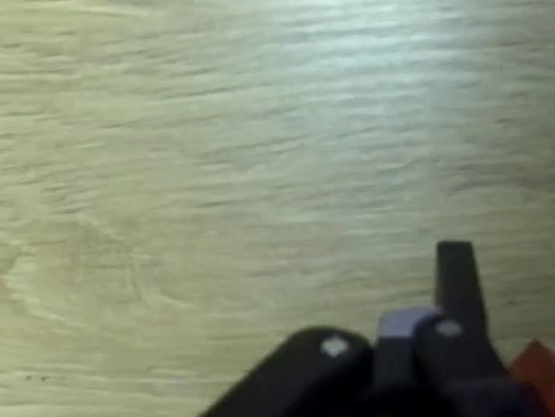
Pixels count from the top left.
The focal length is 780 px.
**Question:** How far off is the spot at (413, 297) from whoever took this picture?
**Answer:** 18.7 centimeters

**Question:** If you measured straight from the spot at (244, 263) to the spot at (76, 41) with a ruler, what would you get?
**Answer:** 6.8 centimeters

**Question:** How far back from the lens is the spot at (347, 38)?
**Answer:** 19.0 centimeters

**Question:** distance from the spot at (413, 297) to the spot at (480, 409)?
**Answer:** 9.3 centimeters

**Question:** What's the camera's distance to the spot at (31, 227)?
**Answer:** 20.4 centimeters

